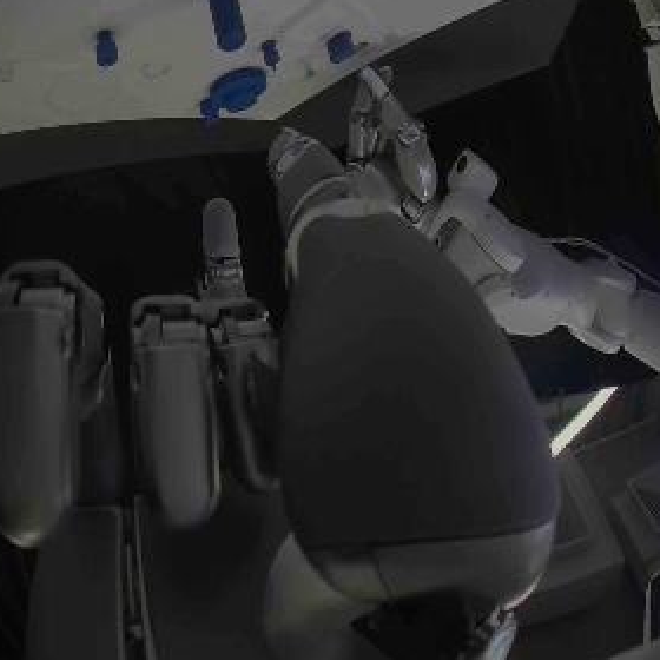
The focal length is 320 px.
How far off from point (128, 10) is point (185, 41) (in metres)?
0.062

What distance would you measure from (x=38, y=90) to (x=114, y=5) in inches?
3.96

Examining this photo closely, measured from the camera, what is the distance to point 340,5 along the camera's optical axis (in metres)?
0.197

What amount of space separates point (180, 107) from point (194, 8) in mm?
159

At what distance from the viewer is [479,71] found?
48.5 cm

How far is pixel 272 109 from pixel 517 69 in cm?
53.9

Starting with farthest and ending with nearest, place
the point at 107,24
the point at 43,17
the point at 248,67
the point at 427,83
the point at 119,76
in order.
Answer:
the point at 427,83 > the point at 248,67 > the point at 119,76 > the point at 107,24 > the point at 43,17

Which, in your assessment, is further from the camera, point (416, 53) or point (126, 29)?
point (416, 53)

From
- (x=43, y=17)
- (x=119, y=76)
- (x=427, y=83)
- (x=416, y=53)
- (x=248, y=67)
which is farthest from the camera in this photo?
(x=427, y=83)

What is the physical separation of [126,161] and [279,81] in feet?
0.783

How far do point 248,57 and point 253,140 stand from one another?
0.290 metres

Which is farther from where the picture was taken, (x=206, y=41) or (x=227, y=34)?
(x=206, y=41)

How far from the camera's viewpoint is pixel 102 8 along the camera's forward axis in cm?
9.9

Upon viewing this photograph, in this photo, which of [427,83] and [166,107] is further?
[427,83]

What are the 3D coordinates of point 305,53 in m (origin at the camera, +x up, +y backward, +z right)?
(0.216, -0.259, -0.020)

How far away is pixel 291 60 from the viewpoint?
264mm

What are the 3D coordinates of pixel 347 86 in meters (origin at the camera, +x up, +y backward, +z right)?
(0.278, -0.397, 0.031)

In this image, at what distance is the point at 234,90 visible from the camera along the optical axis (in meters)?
0.259

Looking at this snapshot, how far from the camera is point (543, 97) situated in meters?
1.007

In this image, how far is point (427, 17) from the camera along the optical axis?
0.808 ft

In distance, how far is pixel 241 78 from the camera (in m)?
0.250

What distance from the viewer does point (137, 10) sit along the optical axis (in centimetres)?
11.5

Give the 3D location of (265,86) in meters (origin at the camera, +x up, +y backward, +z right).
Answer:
(0.199, -0.277, -0.064)
